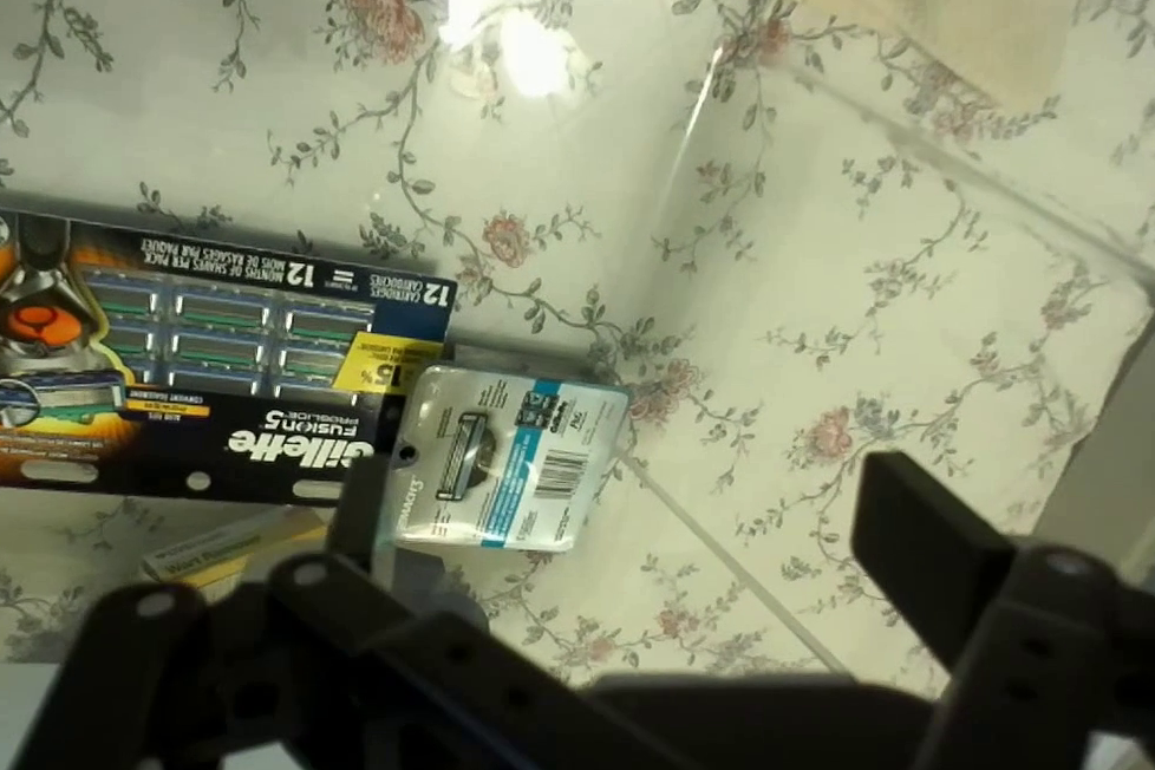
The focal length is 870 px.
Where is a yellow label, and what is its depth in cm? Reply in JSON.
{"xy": [385, 360], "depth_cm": 39.0}
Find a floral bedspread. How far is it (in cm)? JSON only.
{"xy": [690, 228], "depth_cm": 41.5}
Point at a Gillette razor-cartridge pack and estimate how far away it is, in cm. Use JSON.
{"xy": [506, 435], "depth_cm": 40.7}
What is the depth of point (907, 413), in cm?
50.0
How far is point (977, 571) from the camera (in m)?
0.125
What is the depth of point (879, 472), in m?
0.153
